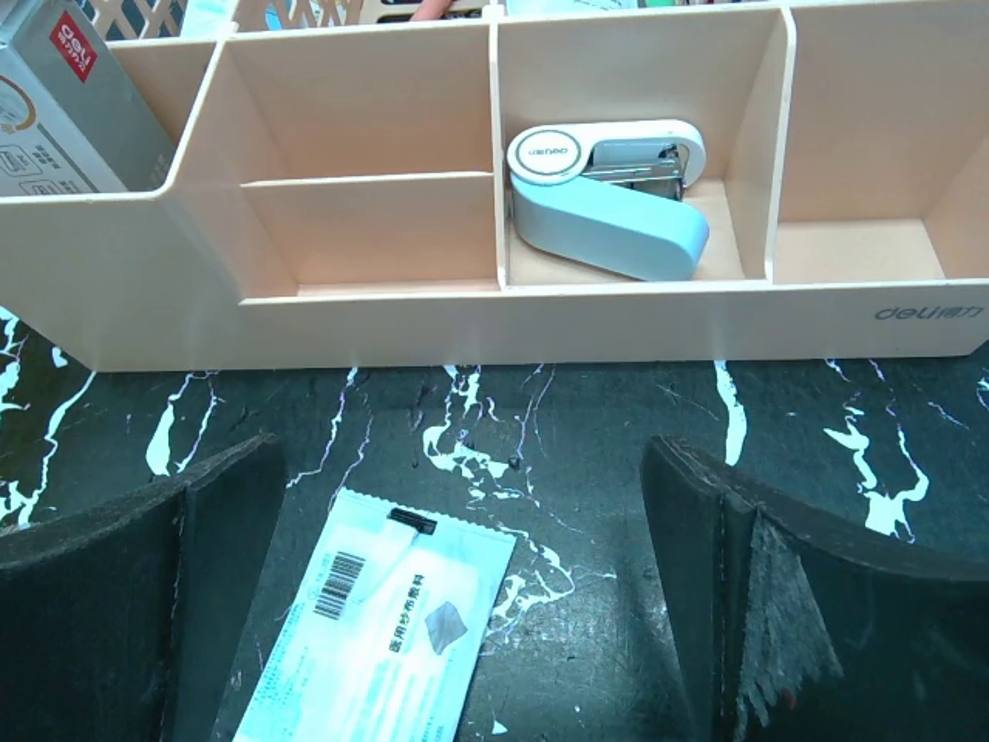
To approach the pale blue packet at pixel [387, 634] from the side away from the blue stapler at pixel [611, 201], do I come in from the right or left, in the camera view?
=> left
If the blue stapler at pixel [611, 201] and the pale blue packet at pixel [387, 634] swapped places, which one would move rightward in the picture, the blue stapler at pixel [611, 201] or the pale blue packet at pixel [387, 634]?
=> the pale blue packet
